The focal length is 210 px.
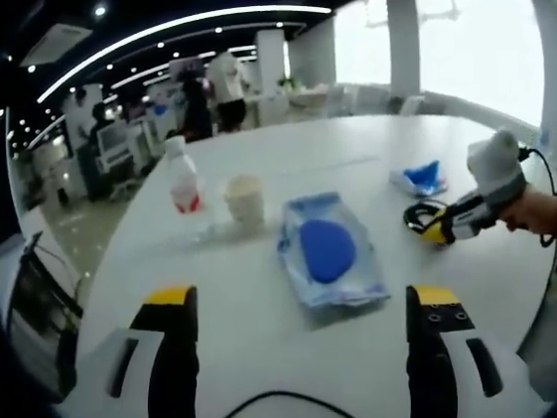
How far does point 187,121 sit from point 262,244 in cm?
209.2

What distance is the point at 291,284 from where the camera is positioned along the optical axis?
259 mm

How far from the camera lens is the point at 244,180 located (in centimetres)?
35.2

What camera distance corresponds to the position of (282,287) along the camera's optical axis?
0.257 meters

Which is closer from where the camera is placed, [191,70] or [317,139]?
[317,139]

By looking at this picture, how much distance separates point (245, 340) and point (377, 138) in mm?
786

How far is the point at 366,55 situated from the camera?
8.845 feet

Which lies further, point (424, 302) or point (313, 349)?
point (313, 349)

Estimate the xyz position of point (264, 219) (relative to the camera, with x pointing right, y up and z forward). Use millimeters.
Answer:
(-25, -20, 382)

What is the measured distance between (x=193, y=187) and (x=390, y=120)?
3.741 ft

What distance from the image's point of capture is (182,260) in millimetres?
314

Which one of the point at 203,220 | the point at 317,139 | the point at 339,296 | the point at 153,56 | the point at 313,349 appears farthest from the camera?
the point at 153,56

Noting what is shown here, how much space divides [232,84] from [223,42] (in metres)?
3.791

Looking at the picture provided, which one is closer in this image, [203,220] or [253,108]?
[203,220]

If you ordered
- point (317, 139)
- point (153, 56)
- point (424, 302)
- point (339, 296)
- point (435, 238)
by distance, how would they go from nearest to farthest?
point (424, 302) → point (339, 296) → point (435, 238) → point (317, 139) → point (153, 56)

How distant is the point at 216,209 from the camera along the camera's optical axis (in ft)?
1.401

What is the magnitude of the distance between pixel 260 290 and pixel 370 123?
99.9 centimetres

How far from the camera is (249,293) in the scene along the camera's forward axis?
0.837ft

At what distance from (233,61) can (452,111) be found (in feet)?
8.848

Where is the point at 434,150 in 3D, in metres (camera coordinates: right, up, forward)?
(0.559, 0.208, 0.587)

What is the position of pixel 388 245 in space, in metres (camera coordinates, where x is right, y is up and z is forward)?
(0.165, -0.058, 0.285)

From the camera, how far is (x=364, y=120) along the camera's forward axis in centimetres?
99.7

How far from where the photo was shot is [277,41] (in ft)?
13.760
